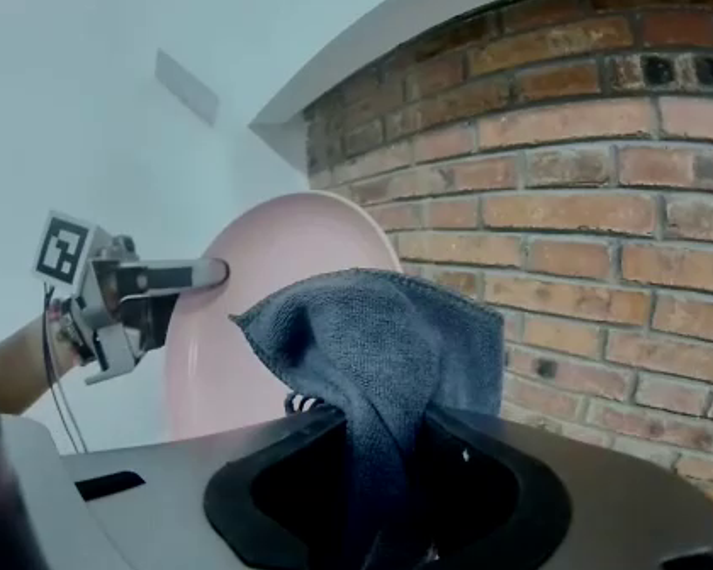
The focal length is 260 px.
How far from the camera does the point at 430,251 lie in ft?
1.454

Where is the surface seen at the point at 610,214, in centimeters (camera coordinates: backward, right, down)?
(-21.7, 30.3, -8.6)

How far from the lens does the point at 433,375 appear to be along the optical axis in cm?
9.7

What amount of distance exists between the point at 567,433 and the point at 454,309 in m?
0.436

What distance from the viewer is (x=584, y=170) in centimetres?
22.7

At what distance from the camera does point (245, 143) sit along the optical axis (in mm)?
592

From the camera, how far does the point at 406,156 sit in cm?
42.7

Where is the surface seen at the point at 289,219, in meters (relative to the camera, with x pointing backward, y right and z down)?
(-0.225, -0.061, -0.059)

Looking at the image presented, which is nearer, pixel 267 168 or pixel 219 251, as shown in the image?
pixel 219 251

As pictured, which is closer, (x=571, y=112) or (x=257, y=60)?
(x=571, y=112)

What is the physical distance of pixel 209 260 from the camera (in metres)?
0.241

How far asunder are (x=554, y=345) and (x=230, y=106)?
83.4 cm

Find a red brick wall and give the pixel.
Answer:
(683,224)

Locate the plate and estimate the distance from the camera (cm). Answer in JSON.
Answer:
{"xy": [213, 343], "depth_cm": 25.8}

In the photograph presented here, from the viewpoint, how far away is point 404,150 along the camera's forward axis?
0.426 metres

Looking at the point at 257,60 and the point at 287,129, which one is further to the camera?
the point at 287,129

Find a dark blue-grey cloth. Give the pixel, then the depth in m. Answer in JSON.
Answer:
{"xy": [384, 353], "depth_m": 0.102}

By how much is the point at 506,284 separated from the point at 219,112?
2.545 feet

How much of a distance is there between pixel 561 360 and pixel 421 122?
44.6 centimetres

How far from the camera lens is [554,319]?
0.302 metres
